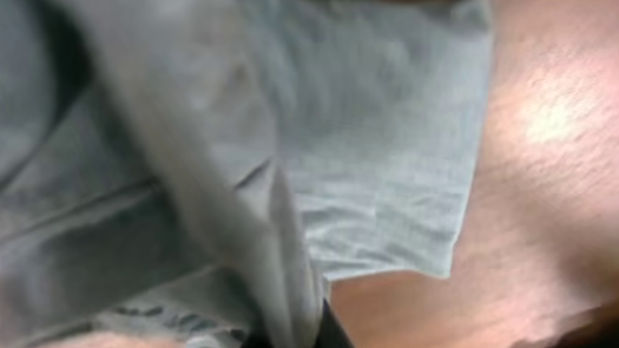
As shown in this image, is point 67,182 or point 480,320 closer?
point 67,182

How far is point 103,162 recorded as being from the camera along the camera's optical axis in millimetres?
211

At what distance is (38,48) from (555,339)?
43.8 centimetres

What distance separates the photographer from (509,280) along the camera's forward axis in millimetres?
300

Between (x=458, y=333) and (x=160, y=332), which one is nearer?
(x=160, y=332)

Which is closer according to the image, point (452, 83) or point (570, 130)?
point (452, 83)

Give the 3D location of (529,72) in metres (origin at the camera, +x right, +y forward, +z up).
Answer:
(0.131, 0.230, 0.060)

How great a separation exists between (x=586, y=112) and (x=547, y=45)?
2.22 inches

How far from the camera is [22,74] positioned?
19.2 cm

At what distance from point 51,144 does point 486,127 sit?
25.5 centimetres

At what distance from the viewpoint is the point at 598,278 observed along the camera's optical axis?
0.31 m

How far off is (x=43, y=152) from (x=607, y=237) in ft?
1.28

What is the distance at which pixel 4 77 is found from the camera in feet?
0.63

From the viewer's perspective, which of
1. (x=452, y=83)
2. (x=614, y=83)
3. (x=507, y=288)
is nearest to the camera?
(x=452, y=83)

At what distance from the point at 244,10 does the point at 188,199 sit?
11.0 centimetres

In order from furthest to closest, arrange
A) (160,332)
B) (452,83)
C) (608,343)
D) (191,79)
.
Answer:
1. (608,343)
2. (160,332)
3. (452,83)
4. (191,79)

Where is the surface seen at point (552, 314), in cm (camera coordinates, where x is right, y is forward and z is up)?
(20.5, 32.4, -11.9)

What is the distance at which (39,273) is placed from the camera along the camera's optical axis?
23.9 cm

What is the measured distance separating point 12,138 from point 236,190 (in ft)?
0.41

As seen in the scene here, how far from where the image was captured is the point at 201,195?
0.728 feet

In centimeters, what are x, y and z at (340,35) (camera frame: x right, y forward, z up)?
(1.6, 20.0, 7.2)

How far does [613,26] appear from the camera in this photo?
0.739 ft

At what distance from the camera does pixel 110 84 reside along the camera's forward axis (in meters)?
0.20
